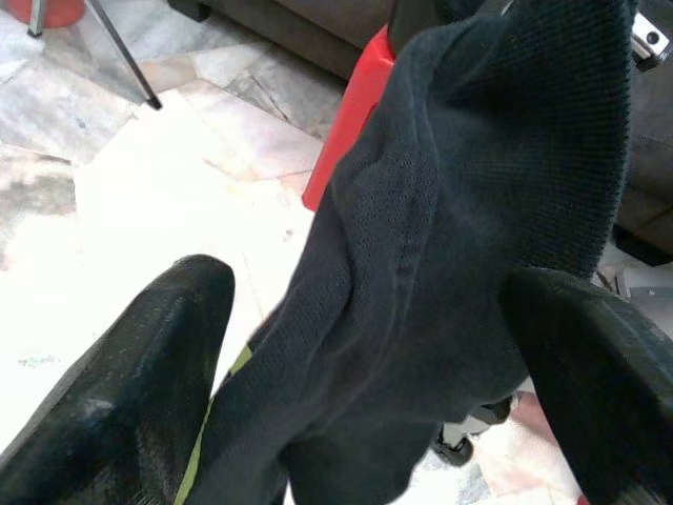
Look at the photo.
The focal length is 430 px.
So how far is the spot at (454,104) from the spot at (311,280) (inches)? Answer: 2.6 in
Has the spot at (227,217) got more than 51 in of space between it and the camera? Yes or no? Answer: no
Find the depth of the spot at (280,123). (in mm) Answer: 1114 mm
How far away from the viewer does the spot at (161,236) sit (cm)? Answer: 88.9 cm
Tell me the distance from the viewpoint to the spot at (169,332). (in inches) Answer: 2.6 in
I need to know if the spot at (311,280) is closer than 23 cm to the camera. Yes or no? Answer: yes
